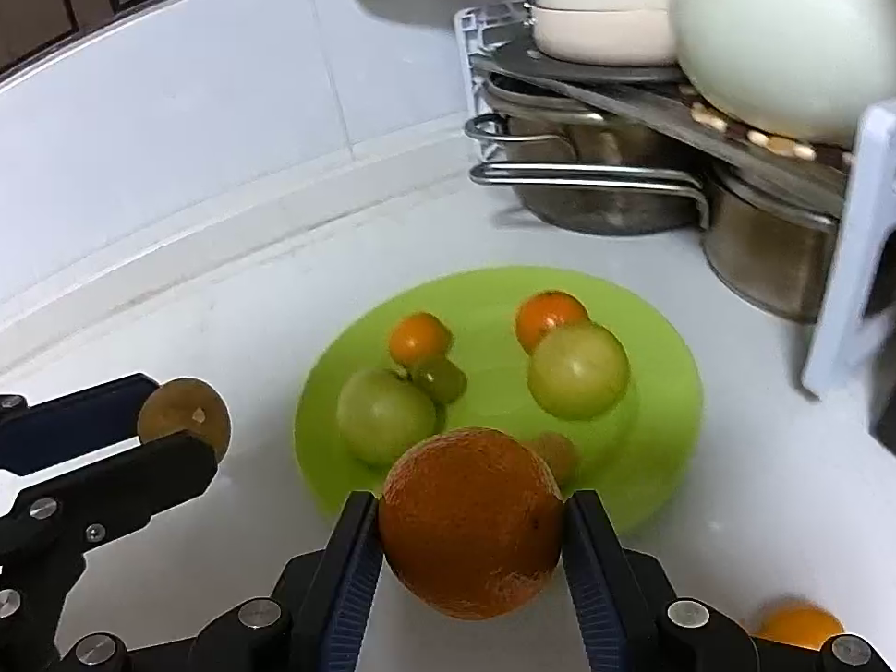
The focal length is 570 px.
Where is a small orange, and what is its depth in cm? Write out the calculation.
Location: (543, 311)
Edges: (516, 333), (576, 299)
Apparent span = √((576 - 516)² + (333 - 299)²) = 69 px
Real span ≈ 3.9 cm
Depth = focal length × real span / apparent span = 570 × 3.9 / 69 = 32.2 cm
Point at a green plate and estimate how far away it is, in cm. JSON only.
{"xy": [635, 449], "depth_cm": 26.7}
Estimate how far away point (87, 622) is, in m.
0.235
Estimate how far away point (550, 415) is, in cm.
30.1
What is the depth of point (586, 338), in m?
0.275
